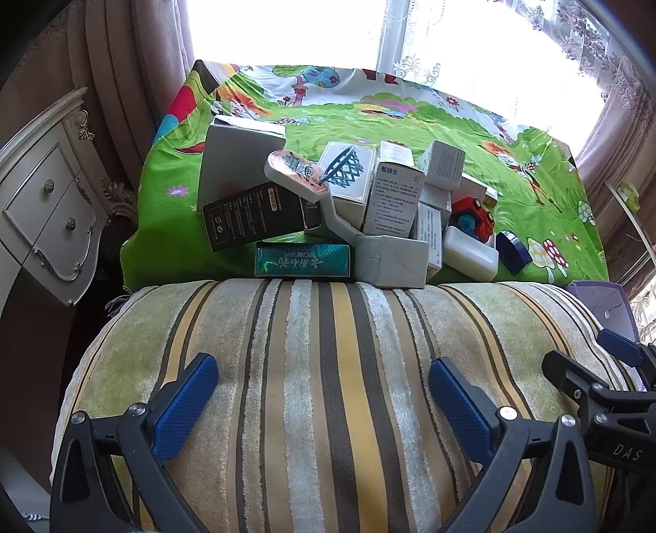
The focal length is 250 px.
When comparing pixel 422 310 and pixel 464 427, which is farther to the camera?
pixel 422 310

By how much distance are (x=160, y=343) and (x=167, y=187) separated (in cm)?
18.2

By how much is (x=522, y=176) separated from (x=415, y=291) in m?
0.502

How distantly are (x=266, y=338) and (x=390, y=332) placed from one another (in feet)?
0.205

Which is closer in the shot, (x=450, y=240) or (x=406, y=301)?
(x=406, y=301)

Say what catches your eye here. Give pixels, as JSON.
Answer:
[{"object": "dresser", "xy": [45, 205]}]

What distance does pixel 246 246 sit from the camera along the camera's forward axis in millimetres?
212

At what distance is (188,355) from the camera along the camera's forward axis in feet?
0.362

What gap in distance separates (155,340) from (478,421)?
0.504 ft

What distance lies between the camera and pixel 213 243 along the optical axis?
18.9 centimetres

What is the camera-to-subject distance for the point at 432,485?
0.067m

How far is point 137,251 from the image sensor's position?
203 mm

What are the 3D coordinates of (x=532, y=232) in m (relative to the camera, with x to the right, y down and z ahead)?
(0.318, -0.078, 0.281)

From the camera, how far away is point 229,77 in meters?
0.357

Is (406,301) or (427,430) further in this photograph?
(406,301)

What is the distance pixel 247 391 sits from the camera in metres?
0.101

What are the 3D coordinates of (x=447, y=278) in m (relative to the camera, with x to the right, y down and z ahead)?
(0.118, -0.005, 0.222)

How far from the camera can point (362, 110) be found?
45.4cm
